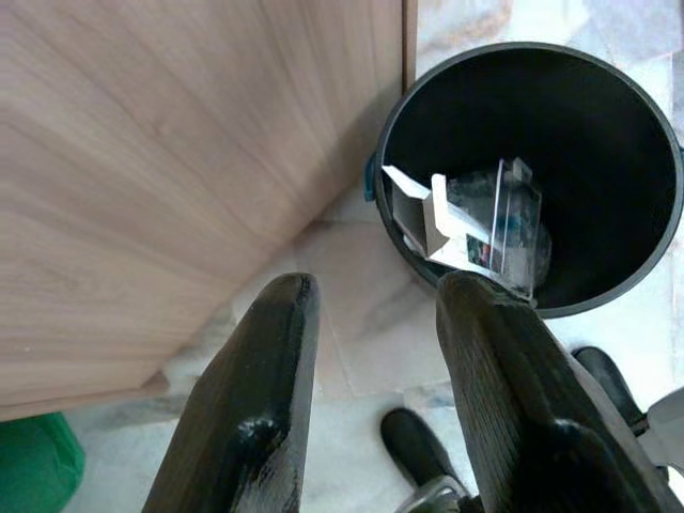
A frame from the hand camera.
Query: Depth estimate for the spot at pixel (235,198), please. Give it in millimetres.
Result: 427 millimetres.
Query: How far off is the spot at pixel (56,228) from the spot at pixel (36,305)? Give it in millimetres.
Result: 80 millimetres.
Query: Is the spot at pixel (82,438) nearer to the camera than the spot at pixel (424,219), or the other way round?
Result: The spot at pixel (424,219).
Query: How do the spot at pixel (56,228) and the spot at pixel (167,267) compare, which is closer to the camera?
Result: The spot at pixel (56,228).
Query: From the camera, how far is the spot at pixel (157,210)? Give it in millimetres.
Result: 347 millimetres.
